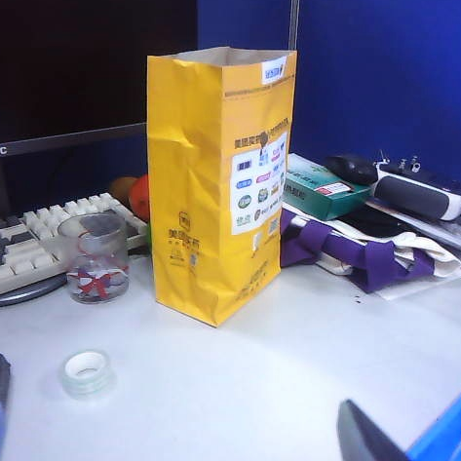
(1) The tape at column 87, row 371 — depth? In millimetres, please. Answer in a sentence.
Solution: From the viewpoint of this photo, the tape at column 87, row 371 is 429 millimetres away.
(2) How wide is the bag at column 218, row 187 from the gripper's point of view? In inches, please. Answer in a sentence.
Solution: The width of the bag at column 218, row 187 is 5.8 inches.
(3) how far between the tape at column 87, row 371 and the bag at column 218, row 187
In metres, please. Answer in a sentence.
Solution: The distance separating the tape at column 87, row 371 and the bag at column 218, row 187 is roughly 0.218 metres.
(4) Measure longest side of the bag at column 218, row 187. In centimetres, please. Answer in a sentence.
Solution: The actual length of the bag at column 218, row 187 is close to 31.9 centimetres.
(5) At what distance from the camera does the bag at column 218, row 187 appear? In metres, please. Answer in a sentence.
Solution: Seen from the camera, the bag at column 218, row 187 lies at a depth of 0.418 metres.
